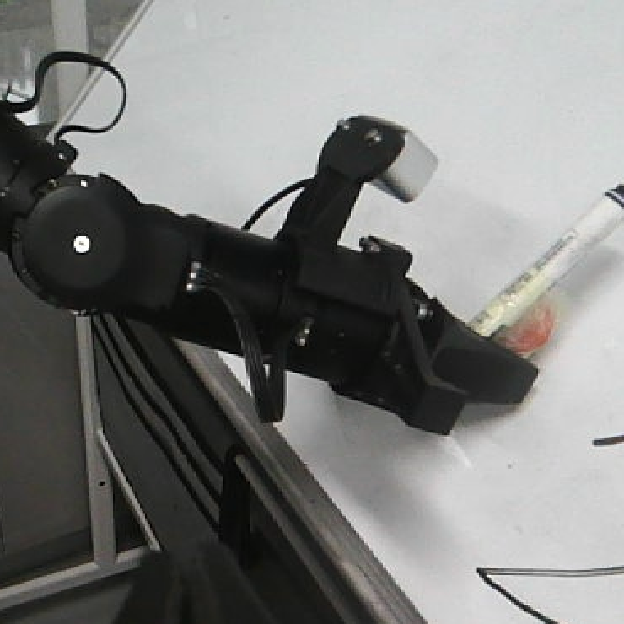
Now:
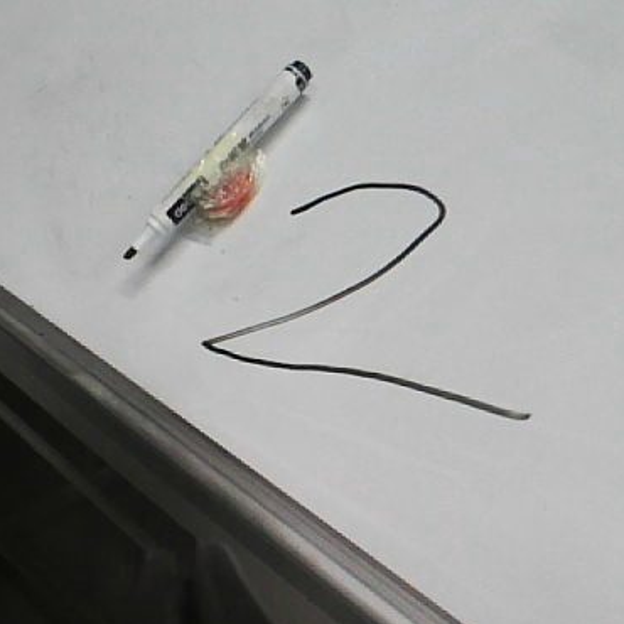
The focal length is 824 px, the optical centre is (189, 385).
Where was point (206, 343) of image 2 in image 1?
[481, 571]
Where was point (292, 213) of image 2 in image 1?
[595, 443]
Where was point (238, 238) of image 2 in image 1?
[527, 455]
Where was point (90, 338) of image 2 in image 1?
[359, 520]
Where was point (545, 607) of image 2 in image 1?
out of view
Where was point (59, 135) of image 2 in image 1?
hidden
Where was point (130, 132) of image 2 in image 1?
hidden
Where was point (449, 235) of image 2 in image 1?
out of view
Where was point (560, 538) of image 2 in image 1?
out of view
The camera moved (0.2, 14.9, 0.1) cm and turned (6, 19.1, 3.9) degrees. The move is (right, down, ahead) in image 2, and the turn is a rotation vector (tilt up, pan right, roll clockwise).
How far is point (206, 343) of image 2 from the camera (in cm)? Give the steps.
Same point in image 1: (481, 571)
Lens distortion: small
With the camera's turn undone = (481, 571) rotated by (-6, -19.1, -3.9) degrees = (213, 640)
Disparity in y = 640 - 343 = 297 px
Pixels from centre = 640 - 385 = 255 px
Depth = (focal length · move down - pixels from centre · move ahead) / disparity = (824 · 14.9 - 255 · 0.1) / 297 = (12277.6 - 25.5) / 297 = 12252.1 / 297 = 41.3 cm
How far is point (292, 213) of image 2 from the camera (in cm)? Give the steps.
Same point in image 1: (595, 443)
Lens distortion: small
With the camera's turn undone = (595, 443) rotated by (-6, -19.1, -3.9) degrees = (300, 505)
Disparity in y = 505 - 213 = 292 px
Pixels from centre = 505 - 385 = 120 px
Depth = (focal length · move down - pixels from centre · move ahead) / disparity = (824 · 14.9 - 120 · 0.1) / 292 = (12277.6 - 12) / 292 = 12265.6 / 292 = 42.0 cm
